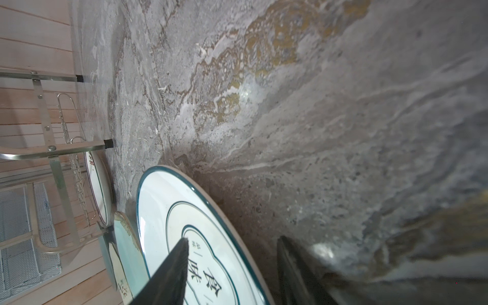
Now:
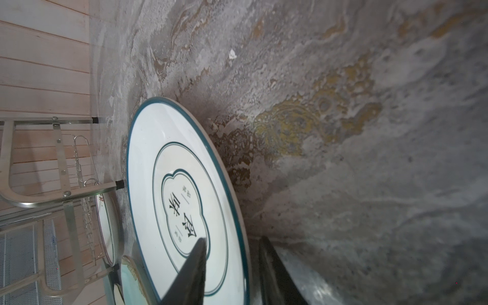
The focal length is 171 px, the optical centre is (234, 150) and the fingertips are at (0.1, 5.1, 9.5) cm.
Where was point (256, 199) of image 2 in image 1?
[245, 125]
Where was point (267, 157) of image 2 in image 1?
[258, 74]
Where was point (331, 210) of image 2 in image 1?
[323, 118]
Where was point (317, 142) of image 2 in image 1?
[314, 40]
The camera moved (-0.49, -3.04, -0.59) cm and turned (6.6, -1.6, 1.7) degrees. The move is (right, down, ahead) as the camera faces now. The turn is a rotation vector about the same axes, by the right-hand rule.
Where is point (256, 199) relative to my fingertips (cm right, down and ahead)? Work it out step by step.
In image 1: (245, 125)
Lens distortion: small, but non-square pixels can throw off triangulation
Depth by eye ≈ 10.5 cm
Right of the camera ≈ 1.4 cm
Down from the camera ≈ 2.8 cm
From the fingertips = (right, down, depth) − fingertips = (1.4, 2.8, 10.5) − (0.1, 5.1, 9.5) = (1.3, -2.3, 1.0) cm
Between the fingers? no
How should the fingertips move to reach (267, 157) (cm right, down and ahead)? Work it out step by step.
In image 1: (258, 74)
Lens distortion: small
Without the rotation = (258, 74) rotated by (-6.6, 1.6, -1.7) degrees = (260, 96)
Disparity in y = 96 − 157 = -61 px
Pixels from centre = 96 − 150 = -54 px
Depth = (focal length × move down − pixels from centre × move ahead) ÷ disparity = (171 × (-3.04) − (-54) × (-0.59)) ÷ (-61) = (-519.84 − 31.86) ÷ (-61) = -551.7 ÷ (-61) = 9.0 cm
Right of the camera = (x − centre x) × depth ÷ focal length = (267 − 234) × 9.0 ÷ 171 = 1.7 cm
Down from the camera = (y − centre y) × depth ÷ focal length = (157 − 150) × 9.0 ÷ 171 = 0.4 cm
From the fingertips = (right, down, depth) − fingertips = (1.7, 0.4, 9.0) − (0.1, 5.1, 9.5) = (1.6, -4.7, -0.5) cm
Between the fingers? no
